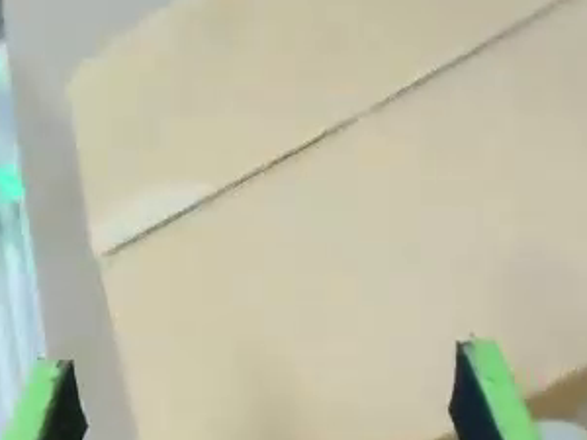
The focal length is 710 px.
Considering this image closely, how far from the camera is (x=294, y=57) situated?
305 millimetres

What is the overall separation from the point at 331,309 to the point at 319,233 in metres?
0.031

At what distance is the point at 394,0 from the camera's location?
0.957 ft

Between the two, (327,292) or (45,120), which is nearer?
(327,292)

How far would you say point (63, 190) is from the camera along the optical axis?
48.5cm

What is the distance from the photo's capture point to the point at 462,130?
25.9 cm

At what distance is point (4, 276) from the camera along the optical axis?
0.668 metres

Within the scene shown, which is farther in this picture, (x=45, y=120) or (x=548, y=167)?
(x=45, y=120)

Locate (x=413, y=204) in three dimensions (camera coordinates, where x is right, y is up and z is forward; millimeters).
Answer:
(44, 5, 258)

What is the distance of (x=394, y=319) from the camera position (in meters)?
0.247

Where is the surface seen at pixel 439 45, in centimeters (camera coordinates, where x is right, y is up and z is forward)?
(5.9, 6.9, 27.5)

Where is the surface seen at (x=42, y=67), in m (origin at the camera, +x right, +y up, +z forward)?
(-0.205, 0.123, 0.545)

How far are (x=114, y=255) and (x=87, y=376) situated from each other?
0.151 m

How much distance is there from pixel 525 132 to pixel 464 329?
74mm

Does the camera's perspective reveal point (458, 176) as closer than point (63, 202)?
Yes

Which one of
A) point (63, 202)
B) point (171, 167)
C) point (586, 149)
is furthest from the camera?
point (63, 202)

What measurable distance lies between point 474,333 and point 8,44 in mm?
506

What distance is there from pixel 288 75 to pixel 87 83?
11.9 centimetres

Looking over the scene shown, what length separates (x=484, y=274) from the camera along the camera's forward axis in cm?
23.8

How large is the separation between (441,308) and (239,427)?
0.282 ft

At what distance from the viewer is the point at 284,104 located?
0.980 feet

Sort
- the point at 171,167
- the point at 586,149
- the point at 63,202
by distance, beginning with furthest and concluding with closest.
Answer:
1. the point at 63,202
2. the point at 171,167
3. the point at 586,149

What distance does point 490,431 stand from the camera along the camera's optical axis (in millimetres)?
115
